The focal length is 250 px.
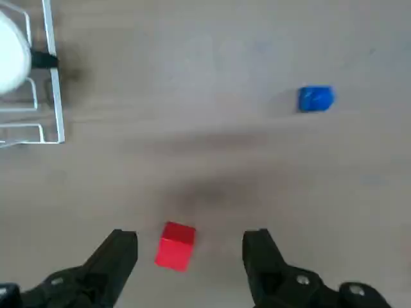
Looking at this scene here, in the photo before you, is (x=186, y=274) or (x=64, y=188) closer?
(x=64, y=188)

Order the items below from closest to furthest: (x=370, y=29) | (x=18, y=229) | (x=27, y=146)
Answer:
(x=370, y=29)
(x=27, y=146)
(x=18, y=229)

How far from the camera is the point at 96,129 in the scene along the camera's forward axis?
37.0cm

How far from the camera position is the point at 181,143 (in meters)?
0.371

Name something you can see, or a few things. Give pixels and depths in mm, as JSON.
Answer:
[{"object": "red cube", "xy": [174, 245], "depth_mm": 362}]

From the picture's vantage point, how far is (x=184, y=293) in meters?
0.430

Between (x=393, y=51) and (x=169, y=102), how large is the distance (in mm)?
315

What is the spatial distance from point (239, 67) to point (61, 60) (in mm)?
252

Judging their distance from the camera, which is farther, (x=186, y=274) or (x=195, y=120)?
(x=186, y=274)

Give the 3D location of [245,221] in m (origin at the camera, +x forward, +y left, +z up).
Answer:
(0.397, -0.061, -0.103)

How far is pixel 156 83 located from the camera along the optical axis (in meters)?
0.353

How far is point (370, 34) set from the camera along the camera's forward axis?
33.1 centimetres

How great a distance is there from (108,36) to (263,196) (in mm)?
323

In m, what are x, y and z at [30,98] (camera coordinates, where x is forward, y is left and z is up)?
(0.362, 0.259, 0.086)

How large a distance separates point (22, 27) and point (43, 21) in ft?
0.106

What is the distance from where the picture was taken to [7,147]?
38.1 centimetres

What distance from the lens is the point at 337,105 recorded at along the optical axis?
1.158 feet

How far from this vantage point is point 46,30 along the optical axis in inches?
13.46
